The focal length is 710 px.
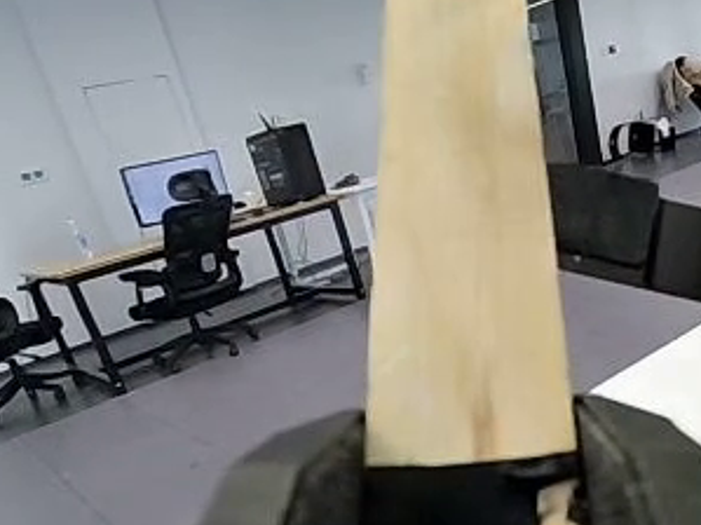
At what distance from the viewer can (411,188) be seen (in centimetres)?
11.2

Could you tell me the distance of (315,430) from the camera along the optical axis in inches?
3.48

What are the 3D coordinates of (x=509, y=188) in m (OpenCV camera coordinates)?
(0.024, -0.011, 0.109)

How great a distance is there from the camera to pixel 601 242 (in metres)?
0.167

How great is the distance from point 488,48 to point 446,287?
0.045 m

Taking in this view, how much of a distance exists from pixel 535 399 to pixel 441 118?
1.99 inches

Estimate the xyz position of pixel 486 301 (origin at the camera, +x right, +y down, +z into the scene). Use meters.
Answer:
(0.019, 0.005, 0.099)

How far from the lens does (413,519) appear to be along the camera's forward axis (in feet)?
0.276

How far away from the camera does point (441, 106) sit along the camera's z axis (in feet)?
0.392

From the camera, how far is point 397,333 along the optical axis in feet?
0.324

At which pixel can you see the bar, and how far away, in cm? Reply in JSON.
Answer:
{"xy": [463, 242], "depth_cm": 10.5}

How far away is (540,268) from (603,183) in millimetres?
83

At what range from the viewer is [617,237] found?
0.546ft

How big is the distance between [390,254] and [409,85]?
0.032 meters

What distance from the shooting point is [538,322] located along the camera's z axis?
0.314 feet
